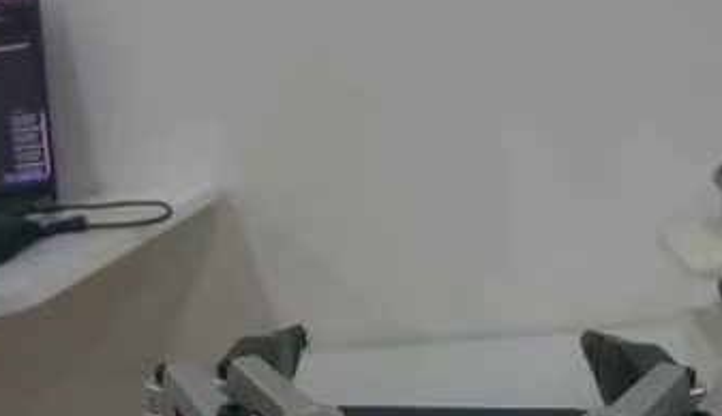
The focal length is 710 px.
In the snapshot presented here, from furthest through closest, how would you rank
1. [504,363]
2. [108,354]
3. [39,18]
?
1. [108,354]
2. [39,18]
3. [504,363]

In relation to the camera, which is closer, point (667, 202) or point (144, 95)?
point (667, 202)

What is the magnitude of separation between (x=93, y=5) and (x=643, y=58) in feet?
2.009

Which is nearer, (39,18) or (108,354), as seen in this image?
(39,18)

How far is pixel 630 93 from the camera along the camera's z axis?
0.699 metres

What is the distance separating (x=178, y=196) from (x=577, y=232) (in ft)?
1.423

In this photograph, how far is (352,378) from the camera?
741mm

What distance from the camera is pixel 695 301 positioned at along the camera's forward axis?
0.723 meters

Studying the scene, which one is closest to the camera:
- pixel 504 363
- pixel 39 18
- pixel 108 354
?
pixel 504 363

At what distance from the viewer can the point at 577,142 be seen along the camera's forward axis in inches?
28.40

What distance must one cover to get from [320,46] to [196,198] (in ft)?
0.687

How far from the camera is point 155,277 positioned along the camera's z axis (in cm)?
86.9

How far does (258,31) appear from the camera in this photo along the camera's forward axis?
0.778 metres

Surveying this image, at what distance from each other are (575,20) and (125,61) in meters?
0.504

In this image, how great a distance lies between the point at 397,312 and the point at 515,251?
0.151m

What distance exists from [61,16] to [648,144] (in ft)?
2.208

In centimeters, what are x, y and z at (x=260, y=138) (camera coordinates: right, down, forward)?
(-11.1, -7.9, 80.2)

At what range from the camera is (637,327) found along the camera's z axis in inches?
28.68

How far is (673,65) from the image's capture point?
68.4 cm

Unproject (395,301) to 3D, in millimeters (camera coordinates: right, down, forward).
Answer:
(40, 104, 803)

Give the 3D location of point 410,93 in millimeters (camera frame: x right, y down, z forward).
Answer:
(54, -123, 752)

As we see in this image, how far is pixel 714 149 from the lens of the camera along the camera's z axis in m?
0.691

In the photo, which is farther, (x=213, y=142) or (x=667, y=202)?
(x=213, y=142)
